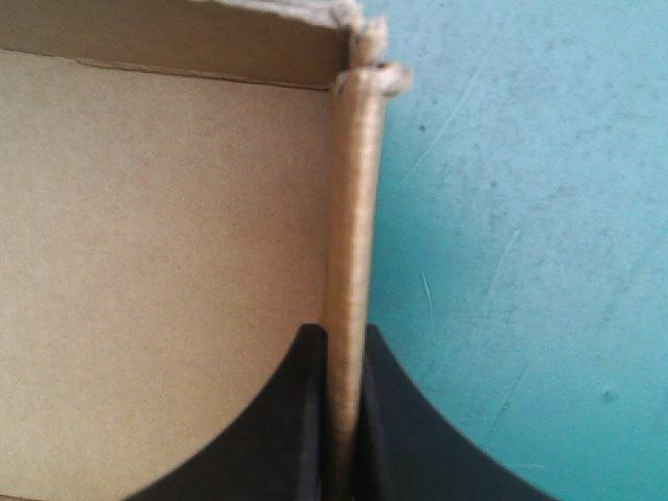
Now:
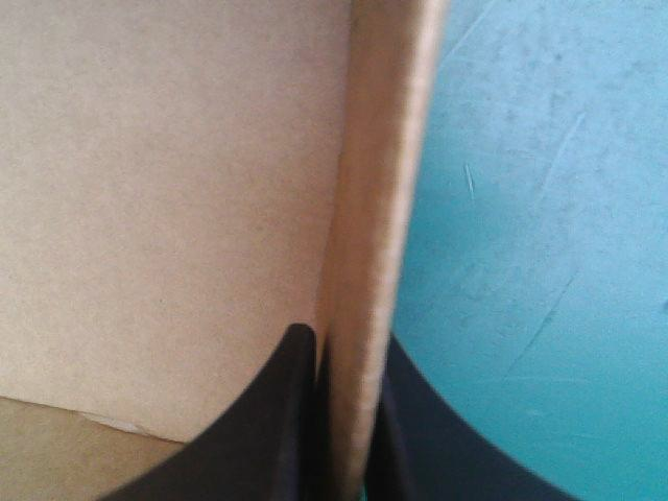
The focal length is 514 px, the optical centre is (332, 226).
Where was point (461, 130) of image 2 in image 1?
[417, 243]
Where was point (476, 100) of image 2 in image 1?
[427, 219]
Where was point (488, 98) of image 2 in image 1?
[438, 217]
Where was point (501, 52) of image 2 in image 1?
[446, 180]
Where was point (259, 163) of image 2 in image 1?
[244, 271]
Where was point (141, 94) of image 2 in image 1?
[144, 214]
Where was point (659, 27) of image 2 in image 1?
[575, 160]
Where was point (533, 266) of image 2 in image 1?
[487, 361]
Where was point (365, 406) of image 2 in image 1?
moved
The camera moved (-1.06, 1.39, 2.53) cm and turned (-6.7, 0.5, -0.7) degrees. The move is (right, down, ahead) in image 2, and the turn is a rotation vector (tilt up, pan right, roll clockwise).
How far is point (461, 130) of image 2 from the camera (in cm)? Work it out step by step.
Match in image 1: (417, 243)
Lens distortion: small
With the camera's turn undone = (417, 243) rotated by (6.7, -0.5, 0.7) degrees = (413, 184)
Disparity in y = 184 − 130 = 54 px
Pixels from centre = 184 − 226 = -42 px
Depth = (focal length × move down − pixels from centre × move ahead) ÷ disparity = (514 × 1.39 − (-42) × 2.53) ÷ 54 = (714.46 − (-106.26)) ÷ 54 = 820.72 ÷ 54 = 15.2 cm
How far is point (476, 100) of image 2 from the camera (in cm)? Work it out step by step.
Match in image 1: (427, 219)
Lens distortion: small
With the camera's turn undone = (427, 219) rotated by (6.7, -0.5, 0.7) degrees = (424, 160)
Disparity in y = 160 − 100 = 60 px
Pixels from centre = 160 − 226 = -66 px
Depth = (focal length × move down − pixels from centre × move ahead) ÷ disparity = (514 × 1.39 − (-66) × 2.53) ÷ 60 = (714.46 − (-166.98)) ÷ 60 = 881.44 ÷ 60 = 14.7 cm
